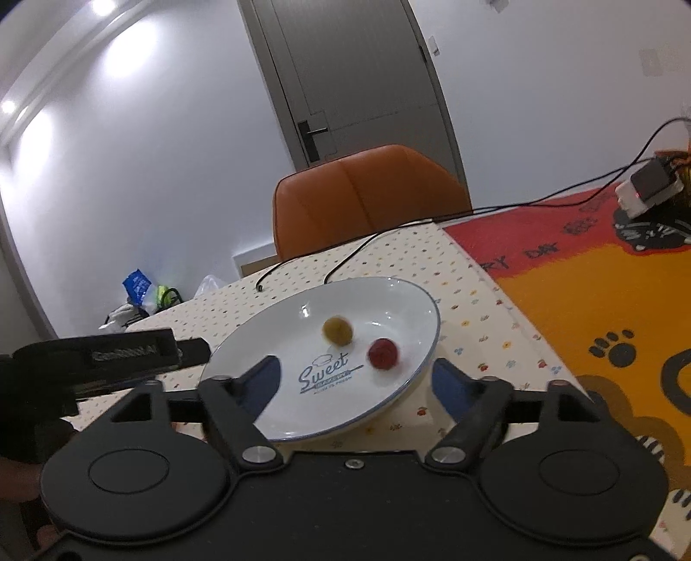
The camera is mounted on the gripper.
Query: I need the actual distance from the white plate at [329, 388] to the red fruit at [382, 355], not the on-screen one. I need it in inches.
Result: 2.0 inches
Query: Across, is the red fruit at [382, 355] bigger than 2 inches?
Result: no
